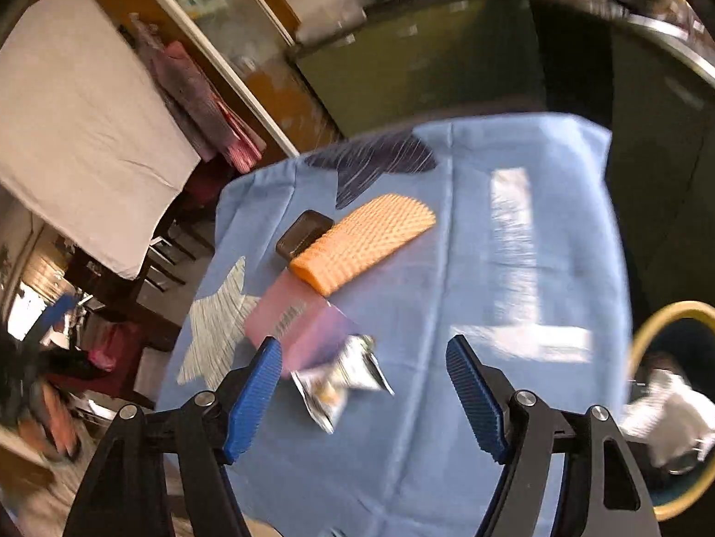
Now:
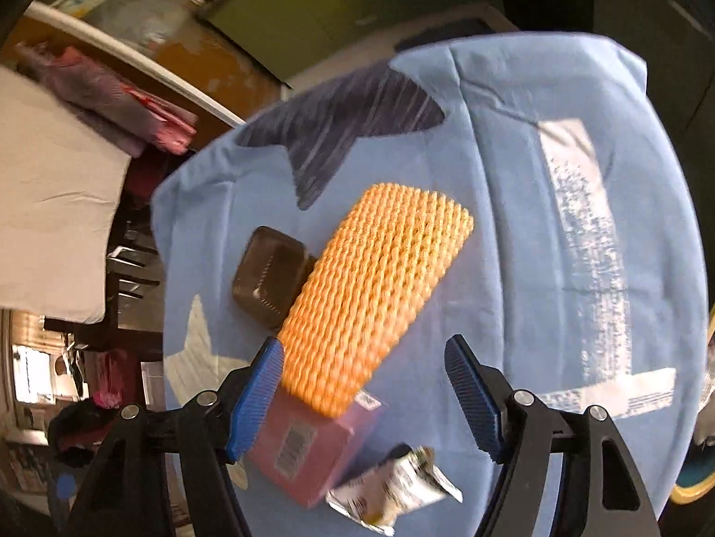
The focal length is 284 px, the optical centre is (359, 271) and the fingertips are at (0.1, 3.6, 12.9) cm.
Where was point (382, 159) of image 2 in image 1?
[393, 186]
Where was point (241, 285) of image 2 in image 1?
[284, 244]
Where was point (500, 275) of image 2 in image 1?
[446, 251]
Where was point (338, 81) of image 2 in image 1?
[380, 136]
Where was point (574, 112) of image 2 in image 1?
[522, 163]
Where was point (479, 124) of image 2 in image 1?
[456, 170]
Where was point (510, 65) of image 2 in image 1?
[486, 135]
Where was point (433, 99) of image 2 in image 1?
[432, 154]
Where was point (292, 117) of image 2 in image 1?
[346, 153]
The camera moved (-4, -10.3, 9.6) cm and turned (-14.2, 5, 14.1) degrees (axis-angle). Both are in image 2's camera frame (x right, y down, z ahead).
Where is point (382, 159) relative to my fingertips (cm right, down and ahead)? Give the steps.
Same point in image 1: (393, 186)
Lens distortion: small
Corrected for the turn = (393, 186) rotated by (14.2, -5, -14.1) degrees = (337, 99)
Parallax in y = 99 - 159 = -60 px
Pixels from centre = 99 - 271 = -172 px
Depth = (focal length * move down - pixels from centre * move ahead) / parallax = (284 * (-10.3) - (-172) * 9.6) / (-60) = (-2925.2 - (-1651.2)) / (-60) = -1274 / (-60) = 21.2 cm
Right of the camera ~ 1.8 cm
Down from the camera ~ -8.9 cm
From the fingertips = (right, down, depth) - fingertips = (1.8, -8.9, 21.2) - (0.1, 3.6, 12.9) = (1.7, -12.5, 8.3) cm
Would the fingertips close on that exact spot? no
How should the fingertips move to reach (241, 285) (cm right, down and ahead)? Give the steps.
Same point in image 1: (284, 244)
Lens distortion: small
Corrected for the turn = (284, 244) rotated by (14.2, -5, -14.1) degrees = (239, 193)
Parallax in y = 193 - 285 = -92 px
Pixels from centre = 193 - 271 = -78 px
Depth = (focal length * move down - pixels from centre * move ahead) / parallax = (284 * (-10.3) - (-78) * 9.6) / (-92) = (-2925.2 - (-748.8)) / (-92) = -2176.4 / (-92) = 23.7 cm
Right of the camera ~ -10.5 cm
Down from the camera ~ 1.2 cm
From the fingertips = (right, down, depth) - fingertips = (-10.5, 1.2, 23.7) - (0.1, 3.6, 12.9) = (-10.6, -2.4, 10.8) cm
Would the fingertips close on that exact spot? no
